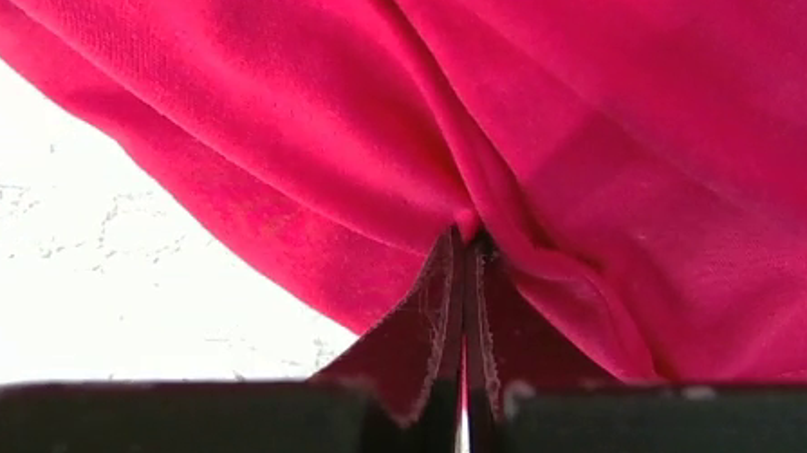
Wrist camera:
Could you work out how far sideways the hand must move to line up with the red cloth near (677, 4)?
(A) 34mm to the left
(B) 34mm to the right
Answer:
(B)
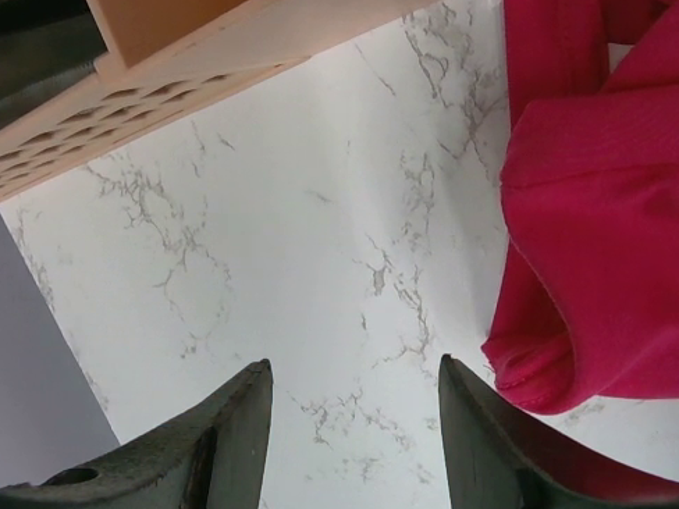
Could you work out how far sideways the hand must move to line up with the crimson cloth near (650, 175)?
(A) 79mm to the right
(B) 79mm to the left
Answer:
(A)
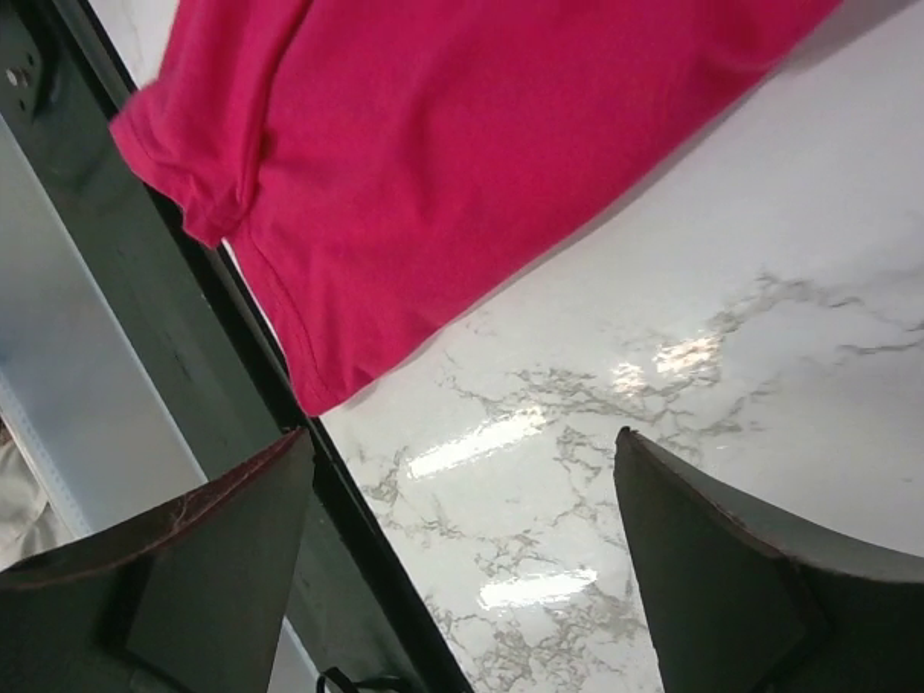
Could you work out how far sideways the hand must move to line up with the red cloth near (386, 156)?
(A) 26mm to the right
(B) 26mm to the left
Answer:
(B)
